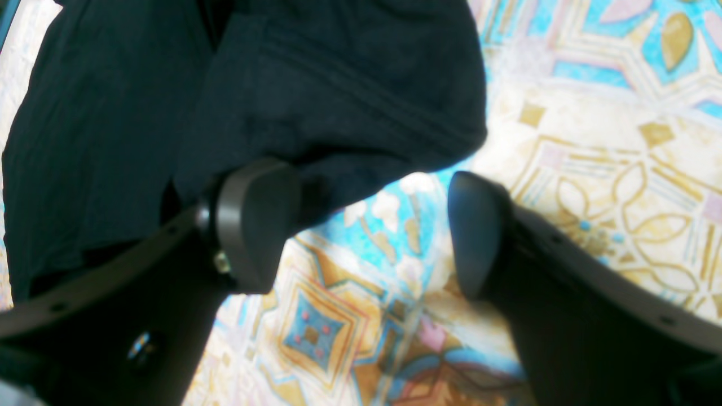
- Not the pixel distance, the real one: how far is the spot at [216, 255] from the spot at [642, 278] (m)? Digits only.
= 0.124
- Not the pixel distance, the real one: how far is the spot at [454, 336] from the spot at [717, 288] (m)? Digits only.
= 0.078
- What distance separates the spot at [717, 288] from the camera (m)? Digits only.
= 0.085
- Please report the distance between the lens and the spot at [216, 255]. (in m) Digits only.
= 0.081
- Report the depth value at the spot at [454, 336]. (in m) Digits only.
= 0.120
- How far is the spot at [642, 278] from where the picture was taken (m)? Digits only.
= 0.092
